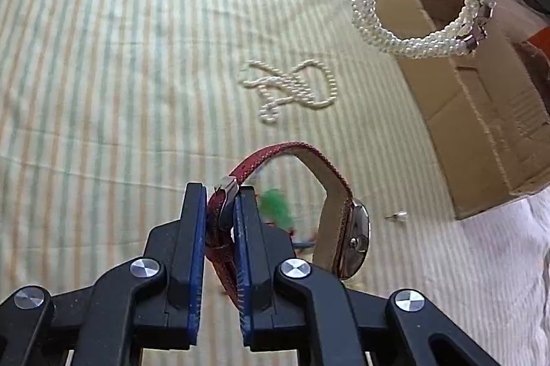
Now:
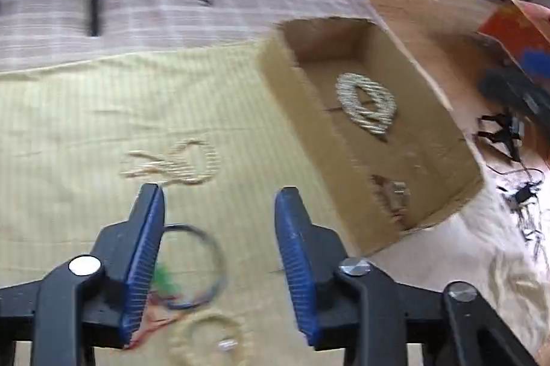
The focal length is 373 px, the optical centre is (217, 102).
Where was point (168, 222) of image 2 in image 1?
[288, 145]
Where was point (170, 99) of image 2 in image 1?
[289, 16]
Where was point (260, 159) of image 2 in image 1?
[375, 97]
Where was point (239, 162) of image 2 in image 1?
[357, 95]
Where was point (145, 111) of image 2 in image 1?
[262, 22]
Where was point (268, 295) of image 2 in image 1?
[383, 242]
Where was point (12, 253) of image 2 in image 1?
[97, 157]
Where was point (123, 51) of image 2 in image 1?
out of view
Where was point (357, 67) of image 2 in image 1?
hidden
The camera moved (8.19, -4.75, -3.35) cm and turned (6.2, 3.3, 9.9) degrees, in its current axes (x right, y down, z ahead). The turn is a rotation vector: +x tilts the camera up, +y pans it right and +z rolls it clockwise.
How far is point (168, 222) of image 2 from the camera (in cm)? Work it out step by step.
In image 1: (288, 145)
Lens distortion: too large to triangulate
Depth ≈ 29.0 cm
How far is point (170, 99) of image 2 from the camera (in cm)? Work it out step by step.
In image 1: (289, 16)
Lens distortion: small
Corrected for the turn = (289, 16) rotated by (-6.2, -3.3, -9.9) degrees = (254, 49)
Disparity in x = 254 - 170 = 84 px
Pixels from centre = 254 - 217 = 37 px
Depth = (focal length * move right - pixels from centre * move ahead) / disparity = (373 * 8.19 - 37 * (-3.35)) / 84 = (3054.87 - (-123.95)) / 84 = 3178.82 / 84 = 37.8 cm
